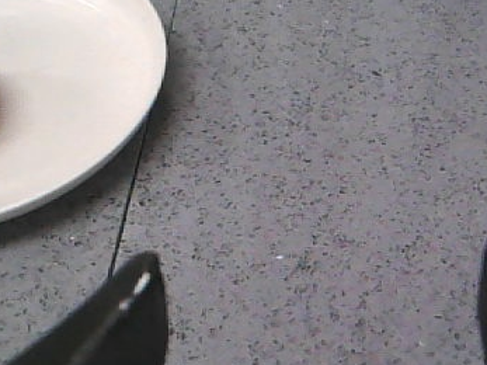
what's the forward distance to the off-white plate at (x=63, y=40) from the fingertips along the tool axis
A. 55.0cm
B. 106.6cm
C. 28.4cm
D. 206.6cm
C. 28.4cm

Is the off-white plate at (x=63, y=40) sitting left or right of the fingertips?
A. right
B. left
B. left

